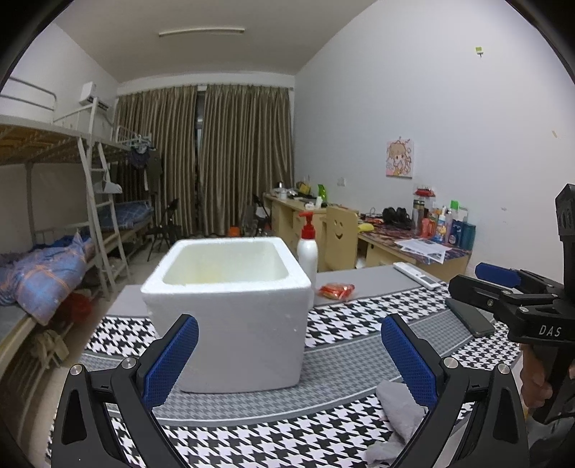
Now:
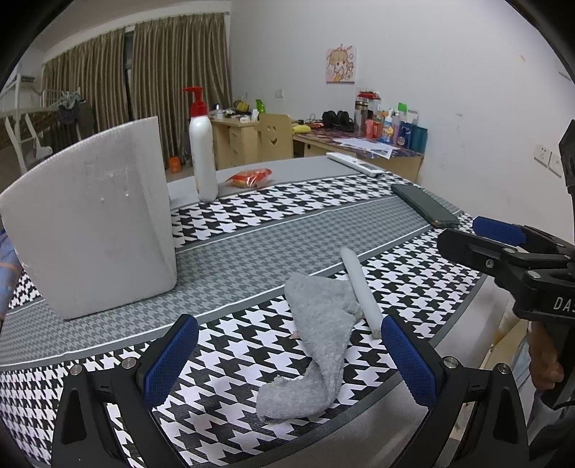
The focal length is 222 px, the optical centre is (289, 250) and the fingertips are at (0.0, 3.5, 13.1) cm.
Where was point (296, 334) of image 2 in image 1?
[385, 417]
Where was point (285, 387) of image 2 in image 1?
[379, 447]
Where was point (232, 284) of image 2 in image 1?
[340, 385]
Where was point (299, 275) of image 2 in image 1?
[385, 381]
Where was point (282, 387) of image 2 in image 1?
[377, 446]
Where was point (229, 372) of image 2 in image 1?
[343, 440]
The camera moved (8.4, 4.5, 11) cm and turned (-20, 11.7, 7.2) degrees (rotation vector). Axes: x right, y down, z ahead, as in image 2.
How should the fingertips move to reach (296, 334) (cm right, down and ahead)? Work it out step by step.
Match in image 1: (385, 417)
Lens distortion: too large to triangulate
Depth ≈ 17.0 cm
Right of the camera ≈ 0.6 cm
Down from the camera ≈ 6.7 cm
From the fingertips = (right, down, depth) - fingertips = (0.6, 6.7, 17.0) - (0.0, 3.5, 13.1) = (0.6, 3.2, 3.9) cm
If I closed now, would that point be between the fingertips? no
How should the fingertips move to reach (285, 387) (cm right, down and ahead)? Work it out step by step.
Match in image 1: (379, 447)
Lens distortion: too large to triangulate
Depth ≈ 11.5 cm
Right of the camera ≈ -0.2 cm
Down from the camera ≈ 8.2 cm
From the fingertips = (right, down, depth) - fingertips = (-0.2, 8.2, 11.5) - (0.0, 3.5, 13.1) = (-0.2, 4.7, -1.6) cm
If I closed now, would that point be between the fingertips? no
